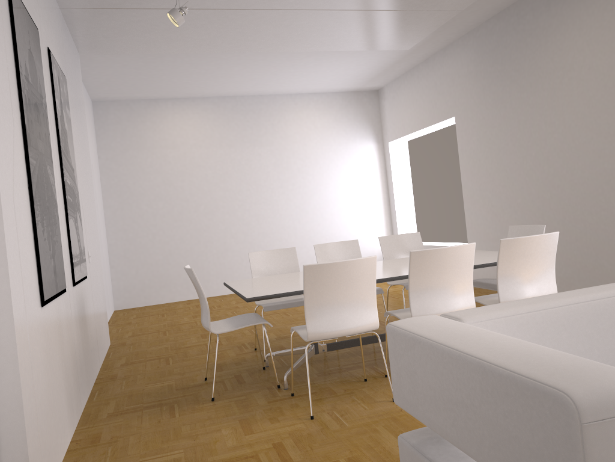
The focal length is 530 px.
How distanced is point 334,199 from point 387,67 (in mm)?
2593

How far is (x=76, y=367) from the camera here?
3730 millimetres

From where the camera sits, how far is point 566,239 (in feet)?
19.6

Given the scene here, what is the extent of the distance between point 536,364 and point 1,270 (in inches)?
85.3

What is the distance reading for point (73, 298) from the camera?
154 inches

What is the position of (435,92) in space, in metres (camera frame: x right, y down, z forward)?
(1.99, -1.98, 8.31)

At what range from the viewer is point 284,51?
6748 mm

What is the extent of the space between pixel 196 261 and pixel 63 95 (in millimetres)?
5219

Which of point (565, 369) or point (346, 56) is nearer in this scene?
point (565, 369)

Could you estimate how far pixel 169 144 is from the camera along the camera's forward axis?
30.2 ft

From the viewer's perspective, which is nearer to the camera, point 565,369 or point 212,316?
point 565,369

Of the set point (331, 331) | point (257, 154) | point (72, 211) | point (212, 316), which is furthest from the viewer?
point (257, 154)

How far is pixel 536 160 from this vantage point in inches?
248

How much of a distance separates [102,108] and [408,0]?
5633mm

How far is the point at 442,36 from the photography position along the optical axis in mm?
7415

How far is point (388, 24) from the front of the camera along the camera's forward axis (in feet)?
20.3

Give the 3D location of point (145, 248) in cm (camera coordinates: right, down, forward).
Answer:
(-276, 49, 905)

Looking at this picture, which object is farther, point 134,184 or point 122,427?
point 134,184

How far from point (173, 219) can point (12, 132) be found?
6629 millimetres

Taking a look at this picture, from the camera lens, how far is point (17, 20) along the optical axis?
2.95 m

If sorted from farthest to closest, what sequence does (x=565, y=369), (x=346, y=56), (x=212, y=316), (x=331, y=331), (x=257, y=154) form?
(x=257, y=154) > (x=346, y=56) > (x=212, y=316) > (x=331, y=331) > (x=565, y=369)

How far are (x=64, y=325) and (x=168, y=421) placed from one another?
913 mm

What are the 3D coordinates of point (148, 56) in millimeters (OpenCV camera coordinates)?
(-2069, -2120, 6937)
